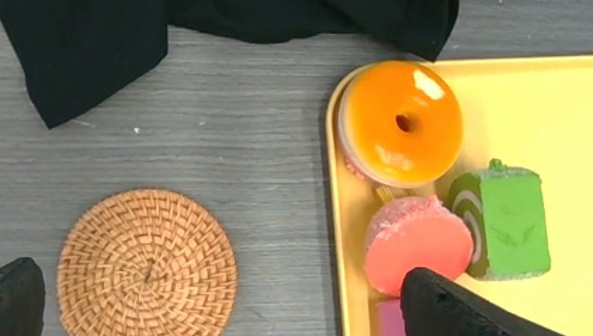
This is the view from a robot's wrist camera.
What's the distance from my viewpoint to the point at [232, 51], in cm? 34.9 centimeters.
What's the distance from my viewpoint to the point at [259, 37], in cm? 34.4 centimeters.
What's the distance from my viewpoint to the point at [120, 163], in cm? 32.7 centimeters.
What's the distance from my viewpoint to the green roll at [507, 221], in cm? 31.5 centimeters.
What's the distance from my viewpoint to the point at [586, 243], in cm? 37.8 centimeters.
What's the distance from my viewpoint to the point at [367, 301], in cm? 34.3 centimeters.
